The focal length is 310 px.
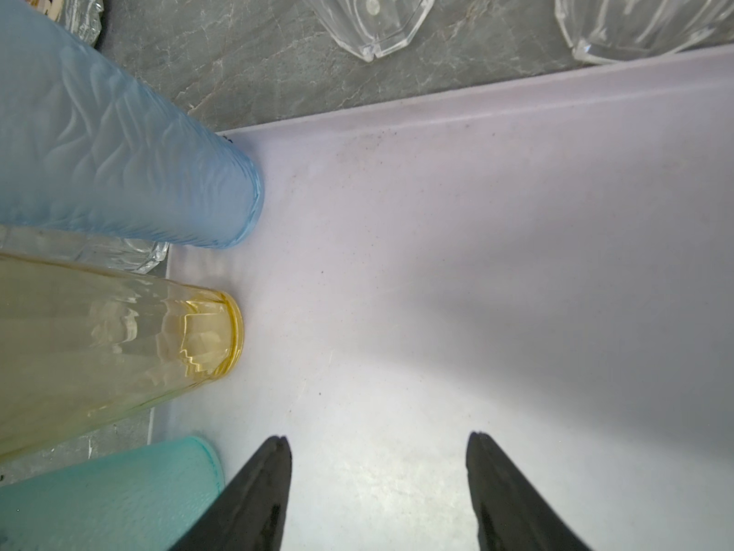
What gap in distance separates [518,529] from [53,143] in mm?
177

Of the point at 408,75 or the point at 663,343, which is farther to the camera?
the point at 408,75

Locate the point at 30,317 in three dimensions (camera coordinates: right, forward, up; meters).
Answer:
(-0.118, 0.113, -0.014)

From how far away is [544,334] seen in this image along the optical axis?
5.42 inches

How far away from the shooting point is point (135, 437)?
255 mm

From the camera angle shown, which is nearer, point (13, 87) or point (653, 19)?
point (13, 87)

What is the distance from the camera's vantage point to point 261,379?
0.203 m

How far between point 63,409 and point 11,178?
0.080 metres

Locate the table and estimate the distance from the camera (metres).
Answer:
[280,63], 0.221 metres

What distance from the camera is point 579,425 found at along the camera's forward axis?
0.130 m

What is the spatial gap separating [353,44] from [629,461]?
0.248m

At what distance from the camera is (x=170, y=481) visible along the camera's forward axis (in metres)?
0.179

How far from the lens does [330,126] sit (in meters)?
0.189

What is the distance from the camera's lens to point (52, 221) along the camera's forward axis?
13.2 cm

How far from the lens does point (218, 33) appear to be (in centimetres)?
25.1

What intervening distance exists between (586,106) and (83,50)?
0.697 ft

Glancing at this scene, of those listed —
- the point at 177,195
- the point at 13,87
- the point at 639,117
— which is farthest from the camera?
the point at 177,195

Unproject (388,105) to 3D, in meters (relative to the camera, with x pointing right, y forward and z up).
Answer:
(0.012, 0.167, 0.086)
